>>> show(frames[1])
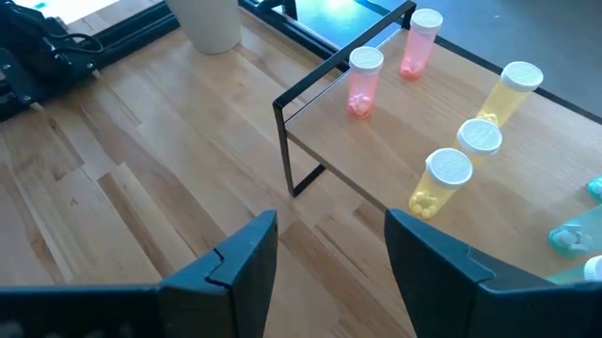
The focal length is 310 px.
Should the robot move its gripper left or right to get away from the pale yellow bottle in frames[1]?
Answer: Left
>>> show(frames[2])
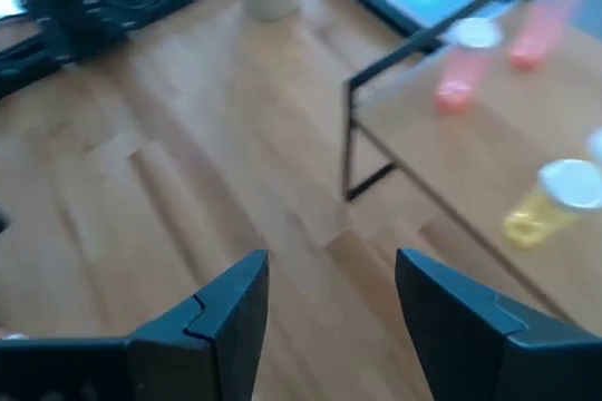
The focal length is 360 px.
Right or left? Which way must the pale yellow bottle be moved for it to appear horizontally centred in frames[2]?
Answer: Left
